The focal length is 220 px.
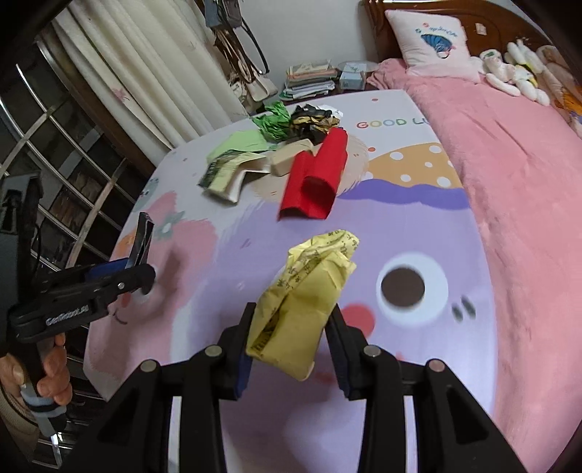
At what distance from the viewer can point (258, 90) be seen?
2.491 ft

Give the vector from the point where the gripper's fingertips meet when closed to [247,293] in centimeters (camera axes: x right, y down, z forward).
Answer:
(-4.6, 0.8, 9.6)

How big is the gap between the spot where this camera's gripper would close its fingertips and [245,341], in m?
0.048

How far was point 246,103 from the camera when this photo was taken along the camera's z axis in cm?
81.1

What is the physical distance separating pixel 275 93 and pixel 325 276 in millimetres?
1064

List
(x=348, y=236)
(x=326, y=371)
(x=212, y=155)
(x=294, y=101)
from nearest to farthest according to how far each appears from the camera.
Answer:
(x=348, y=236) → (x=326, y=371) → (x=212, y=155) → (x=294, y=101)

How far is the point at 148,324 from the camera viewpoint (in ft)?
0.840

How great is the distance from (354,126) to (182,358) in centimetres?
40.0

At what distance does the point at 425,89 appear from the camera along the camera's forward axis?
50.7 cm

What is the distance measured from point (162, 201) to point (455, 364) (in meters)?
0.529

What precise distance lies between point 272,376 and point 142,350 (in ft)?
0.672

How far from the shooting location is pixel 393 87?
622mm

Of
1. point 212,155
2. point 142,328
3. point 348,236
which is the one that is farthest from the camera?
point 212,155

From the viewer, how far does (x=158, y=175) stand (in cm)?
49.9

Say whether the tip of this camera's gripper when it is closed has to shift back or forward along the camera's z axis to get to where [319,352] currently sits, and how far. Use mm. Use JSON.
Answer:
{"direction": "forward", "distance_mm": 43}

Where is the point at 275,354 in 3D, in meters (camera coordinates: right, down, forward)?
(-0.006, 0.042, 0.082)

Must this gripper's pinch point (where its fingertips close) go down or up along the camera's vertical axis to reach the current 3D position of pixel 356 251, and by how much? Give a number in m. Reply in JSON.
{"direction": "up", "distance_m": 0.035}

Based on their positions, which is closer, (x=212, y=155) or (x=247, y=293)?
(x=247, y=293)

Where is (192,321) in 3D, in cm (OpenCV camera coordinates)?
(-11.4, 8.3, 23.2)

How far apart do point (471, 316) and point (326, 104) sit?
1.403 ft

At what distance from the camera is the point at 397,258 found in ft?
0.613

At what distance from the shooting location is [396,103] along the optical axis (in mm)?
307

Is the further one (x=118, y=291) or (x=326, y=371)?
(x=326, y=371)

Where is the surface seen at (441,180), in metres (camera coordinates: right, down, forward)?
(0.174, -0.081, 0.206)

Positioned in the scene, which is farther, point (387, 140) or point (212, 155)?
point (212, 155)

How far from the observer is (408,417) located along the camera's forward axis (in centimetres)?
11.8

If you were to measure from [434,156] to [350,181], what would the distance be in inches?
4.78
